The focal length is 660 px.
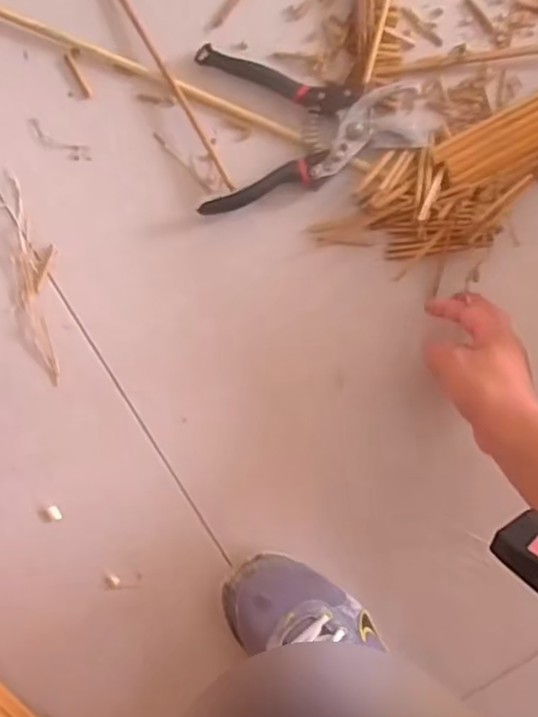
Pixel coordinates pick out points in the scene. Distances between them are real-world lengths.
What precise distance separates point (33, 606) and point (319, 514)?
0.267 m

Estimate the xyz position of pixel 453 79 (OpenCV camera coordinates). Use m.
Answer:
(0.157, -0.237, 0.594)

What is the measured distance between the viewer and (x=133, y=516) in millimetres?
572

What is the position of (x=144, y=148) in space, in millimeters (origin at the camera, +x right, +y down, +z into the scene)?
(-109, -182, 591)

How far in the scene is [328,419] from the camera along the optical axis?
588mm

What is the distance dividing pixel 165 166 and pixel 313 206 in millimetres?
133

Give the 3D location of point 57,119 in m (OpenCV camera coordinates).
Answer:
(-0.187, -0.208, 0.593)

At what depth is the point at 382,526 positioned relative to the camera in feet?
1.889

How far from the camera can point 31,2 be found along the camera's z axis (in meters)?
0.593

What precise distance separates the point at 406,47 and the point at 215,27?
16.6 centimetres

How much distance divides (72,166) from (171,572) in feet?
1.210

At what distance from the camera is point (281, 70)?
1.950ft

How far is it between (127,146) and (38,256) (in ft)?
0.407

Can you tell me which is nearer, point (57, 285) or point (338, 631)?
point (338, 631)

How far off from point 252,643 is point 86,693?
15.9 cm

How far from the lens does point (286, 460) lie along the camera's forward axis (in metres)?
0.587

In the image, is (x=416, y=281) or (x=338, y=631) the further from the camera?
(x=416, y=281)

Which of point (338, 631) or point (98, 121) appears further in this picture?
point (98, 121)

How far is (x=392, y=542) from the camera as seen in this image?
573mm

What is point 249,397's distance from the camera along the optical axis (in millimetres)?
587

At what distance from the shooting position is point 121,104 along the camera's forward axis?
592 mm
